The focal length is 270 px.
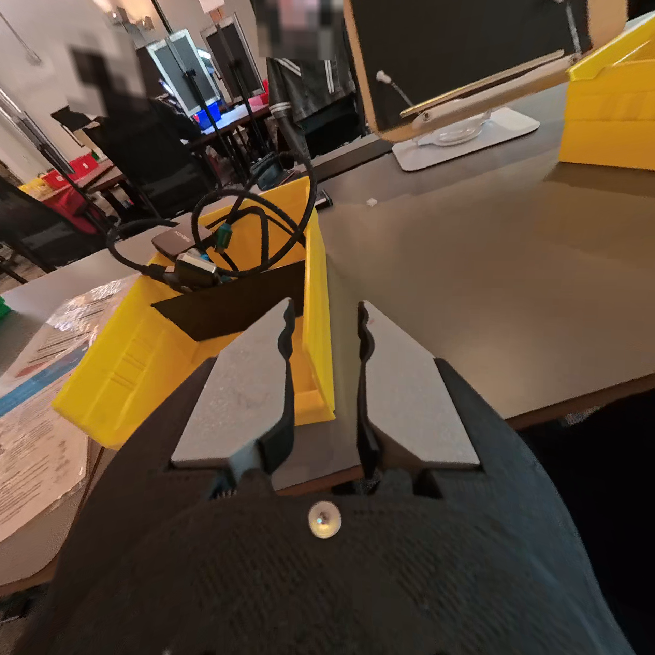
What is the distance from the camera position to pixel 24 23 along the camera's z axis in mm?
4214

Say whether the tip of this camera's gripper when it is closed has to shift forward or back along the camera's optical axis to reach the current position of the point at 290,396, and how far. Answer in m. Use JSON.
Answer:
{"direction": "back", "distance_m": 0.074}

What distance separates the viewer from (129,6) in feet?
15.974

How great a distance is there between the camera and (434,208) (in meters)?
0.404

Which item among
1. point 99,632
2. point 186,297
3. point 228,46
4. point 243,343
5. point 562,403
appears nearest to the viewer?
point 99,632

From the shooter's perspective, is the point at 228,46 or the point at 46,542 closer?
the point at 46,542

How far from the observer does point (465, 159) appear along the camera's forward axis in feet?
1.543

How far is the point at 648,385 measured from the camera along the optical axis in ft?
0.649

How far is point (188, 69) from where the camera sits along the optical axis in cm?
150.6

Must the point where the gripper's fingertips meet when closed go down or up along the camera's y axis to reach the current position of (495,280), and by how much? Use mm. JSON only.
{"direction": "up", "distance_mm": 34}

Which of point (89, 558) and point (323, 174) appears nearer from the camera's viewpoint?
point (89, 558)

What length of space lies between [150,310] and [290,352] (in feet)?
0.891

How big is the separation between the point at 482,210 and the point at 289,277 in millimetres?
278

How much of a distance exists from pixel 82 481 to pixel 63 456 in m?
0.058

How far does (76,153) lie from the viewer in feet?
14.770

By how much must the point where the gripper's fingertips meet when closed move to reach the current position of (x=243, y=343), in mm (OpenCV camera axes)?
(-30, 20, -52)

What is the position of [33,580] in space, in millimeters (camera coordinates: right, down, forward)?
(-254, 219, 237)

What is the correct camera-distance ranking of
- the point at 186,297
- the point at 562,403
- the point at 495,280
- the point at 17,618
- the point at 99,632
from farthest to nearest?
1. the point at 17,618
2. the point at 186,297
3. the point at 495,280
4. the point at 562,403
5. the point at 99,632

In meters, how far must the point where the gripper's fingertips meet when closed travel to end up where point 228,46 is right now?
1.973

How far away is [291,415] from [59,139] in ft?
24.304

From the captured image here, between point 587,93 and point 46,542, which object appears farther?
point 587,93

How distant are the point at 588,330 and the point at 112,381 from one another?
16.19 inches

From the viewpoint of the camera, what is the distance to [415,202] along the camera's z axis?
0.432m

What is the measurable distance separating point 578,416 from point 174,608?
1.368 feet

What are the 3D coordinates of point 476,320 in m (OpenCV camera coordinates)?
(0.142, -0.006, 0.262)

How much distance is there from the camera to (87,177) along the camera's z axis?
2147 millimetres

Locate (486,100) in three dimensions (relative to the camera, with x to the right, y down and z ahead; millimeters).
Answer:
(220, -314, 380)
